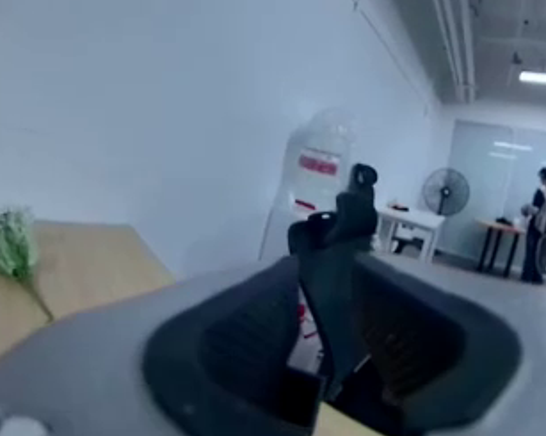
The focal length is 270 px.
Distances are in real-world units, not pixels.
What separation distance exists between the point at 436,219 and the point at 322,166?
6.568 ft

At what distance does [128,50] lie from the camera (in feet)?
2.087

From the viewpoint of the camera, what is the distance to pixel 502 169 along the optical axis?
3.411m

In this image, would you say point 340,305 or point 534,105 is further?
point 534,105

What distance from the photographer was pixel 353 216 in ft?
2.917

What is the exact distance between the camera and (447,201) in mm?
3847

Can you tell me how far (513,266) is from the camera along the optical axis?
3276mm

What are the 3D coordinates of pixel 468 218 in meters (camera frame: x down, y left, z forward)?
(0.195, -3.144, 3.830)

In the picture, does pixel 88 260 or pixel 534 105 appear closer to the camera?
pixel 88 260

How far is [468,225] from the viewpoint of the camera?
3.842 m

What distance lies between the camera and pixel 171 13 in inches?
25.79

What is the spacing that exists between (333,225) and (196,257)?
0.573 meters

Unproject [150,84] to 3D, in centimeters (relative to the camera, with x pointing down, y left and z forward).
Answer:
(-37.8, 39.0, 72.8)

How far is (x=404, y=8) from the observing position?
1747 mm

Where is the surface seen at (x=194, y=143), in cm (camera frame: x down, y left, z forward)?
(-25.0, 28.2, 92.4)

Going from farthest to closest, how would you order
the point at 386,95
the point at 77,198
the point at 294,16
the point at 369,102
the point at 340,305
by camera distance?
the point at 386,95 → the point at 369,102 → the point at 294,16 → the point at 340,305 → the point at 77,198

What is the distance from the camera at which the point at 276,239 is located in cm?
134.7

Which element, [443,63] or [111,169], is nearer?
[111,169]

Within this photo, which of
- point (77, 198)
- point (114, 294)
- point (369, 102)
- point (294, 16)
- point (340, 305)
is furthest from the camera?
point (369, 102)

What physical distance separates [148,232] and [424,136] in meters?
3.632

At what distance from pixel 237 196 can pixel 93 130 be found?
2.036 ft

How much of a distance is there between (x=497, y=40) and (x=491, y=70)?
3.094 feet

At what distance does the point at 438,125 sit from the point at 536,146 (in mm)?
1715
